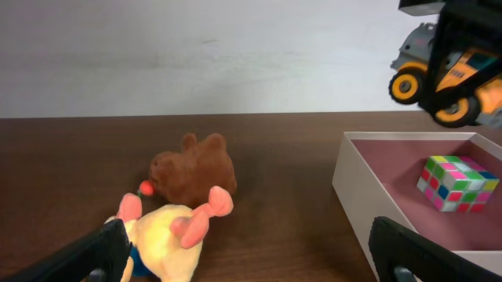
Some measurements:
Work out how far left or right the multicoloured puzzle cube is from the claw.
right: 26.1 cm

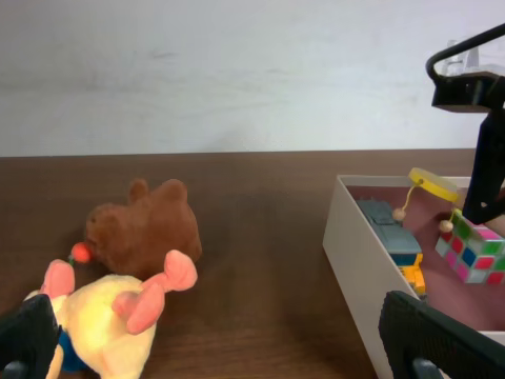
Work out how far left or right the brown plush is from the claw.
left: 7.9 cm

